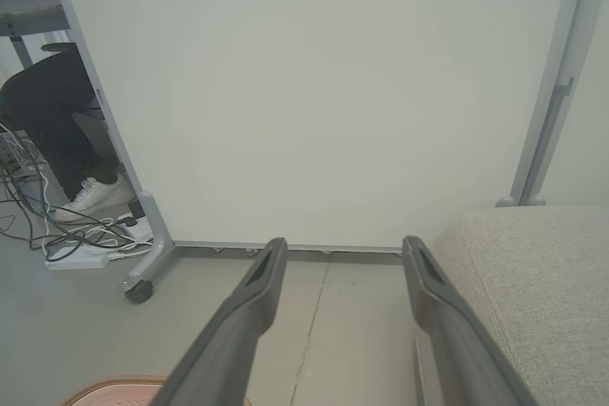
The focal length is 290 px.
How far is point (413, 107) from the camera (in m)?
0.610
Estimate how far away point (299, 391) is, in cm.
54.8
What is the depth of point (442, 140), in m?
0.641
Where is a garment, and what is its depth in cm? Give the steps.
Pixel: (48, 91)
Opposite edges: (33, 65), (80, 182)
Span in pixels = √((80 − 33)² + (182 − 65)²) = 126 px
Real span ≈ 45.5 cm
Distance from the camera = focal length × real span ÷ span in pixels = 290 × 45.5 ÷ 126 = 104.7 cm
